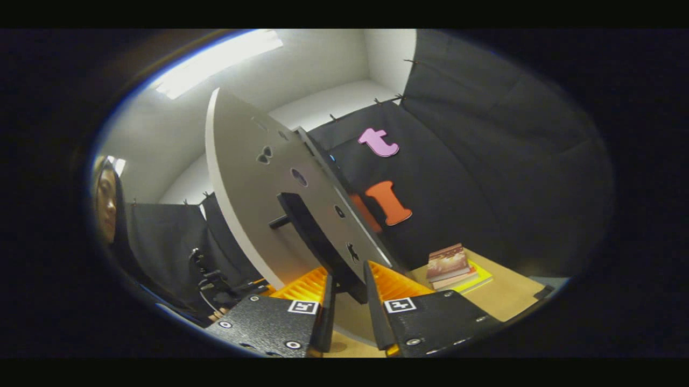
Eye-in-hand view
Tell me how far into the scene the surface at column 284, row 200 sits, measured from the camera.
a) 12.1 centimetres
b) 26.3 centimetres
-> a
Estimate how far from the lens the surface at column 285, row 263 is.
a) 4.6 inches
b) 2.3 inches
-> a
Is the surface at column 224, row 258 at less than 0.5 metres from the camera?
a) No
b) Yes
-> a
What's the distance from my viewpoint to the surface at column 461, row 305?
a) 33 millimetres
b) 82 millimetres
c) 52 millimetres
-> c
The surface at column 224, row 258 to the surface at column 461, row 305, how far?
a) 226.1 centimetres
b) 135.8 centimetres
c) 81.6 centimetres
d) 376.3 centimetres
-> b
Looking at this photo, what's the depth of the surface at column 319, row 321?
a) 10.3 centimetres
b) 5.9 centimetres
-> b
